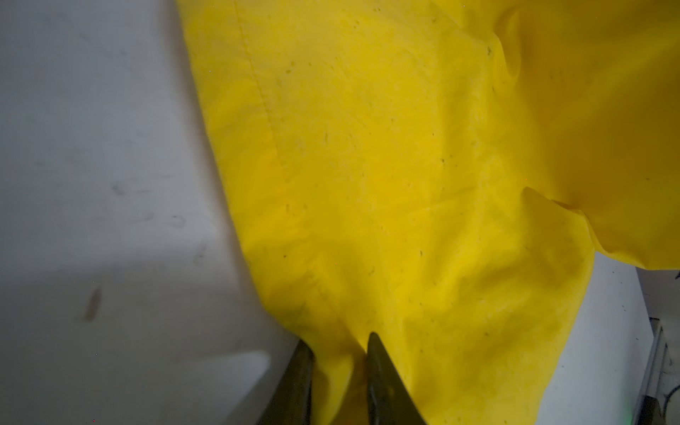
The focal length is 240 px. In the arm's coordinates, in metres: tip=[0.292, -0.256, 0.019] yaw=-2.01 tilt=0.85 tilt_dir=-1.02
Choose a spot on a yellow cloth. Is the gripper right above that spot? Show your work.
Yellow cloth: at (442, 145)
Where the gripper would land: (336, 345)
Gap right in the picture ≈ 0.066 m
Gap up in the picture ≈ 0.092 m
Picture right, in the arm's axes = (cos(yaw), sin(yaw)) = (cos(-2.01), sin(-2.01)) = (-0.425, -0.905)
Picture up, in the arm's axes = (-sin(yaw), cos(yaw)) = (0.905, -0.425)
Move = gap right × picture right + gap up × picture up = 0.066 × (-0.425, -0.905) + 0.092 × (0.905, -0.425) = (0.055, -0.099) m
Goal = tip + move = (0.292, -0.256) + (0.055, -0.099) = (0.347, -0.355) m
Distance to move = √(0.055² + (-0.099)²) = 0.113 m
Lined up (within 0.02 m)? 0.113 ≥ 0.02, so no
